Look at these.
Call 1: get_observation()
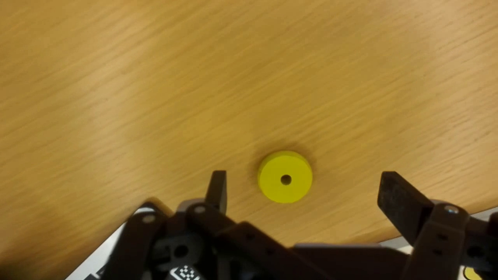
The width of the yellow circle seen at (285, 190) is 3.6cm.
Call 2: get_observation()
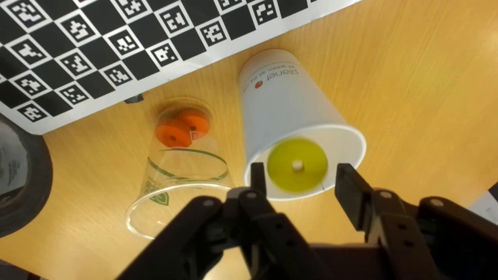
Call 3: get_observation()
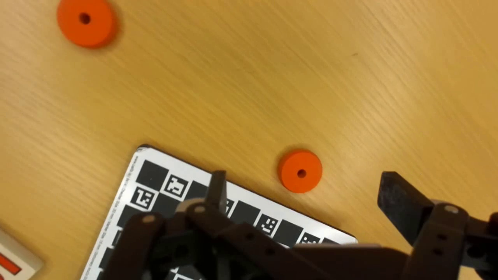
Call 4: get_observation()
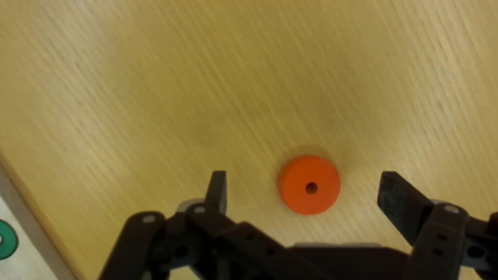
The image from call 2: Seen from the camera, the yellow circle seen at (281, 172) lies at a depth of 18.5cm.
